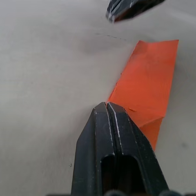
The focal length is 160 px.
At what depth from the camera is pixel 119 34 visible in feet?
0.520

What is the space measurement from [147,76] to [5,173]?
0.108 m

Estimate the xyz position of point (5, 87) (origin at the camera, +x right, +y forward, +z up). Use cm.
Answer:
(-6.3, 10.7, 0.7)

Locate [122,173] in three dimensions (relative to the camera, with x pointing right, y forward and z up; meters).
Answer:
(0.009, 0.061, -0.029)

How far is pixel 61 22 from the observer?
0.526 ft

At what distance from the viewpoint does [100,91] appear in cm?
11.6

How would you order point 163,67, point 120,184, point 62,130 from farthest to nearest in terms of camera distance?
point 163,67 > point 62,130 > point 120,184

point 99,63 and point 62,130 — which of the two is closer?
point 62,130

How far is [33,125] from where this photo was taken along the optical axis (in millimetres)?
94

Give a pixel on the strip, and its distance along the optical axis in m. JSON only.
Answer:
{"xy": [147, 81], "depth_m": 0.118}

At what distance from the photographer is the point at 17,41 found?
0.449ft

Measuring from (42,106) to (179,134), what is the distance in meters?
0.090

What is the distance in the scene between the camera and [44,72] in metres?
0.120

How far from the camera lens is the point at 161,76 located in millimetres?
121

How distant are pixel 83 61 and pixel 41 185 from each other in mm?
93

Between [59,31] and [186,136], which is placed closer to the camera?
[186,136]

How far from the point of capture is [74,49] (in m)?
0.139
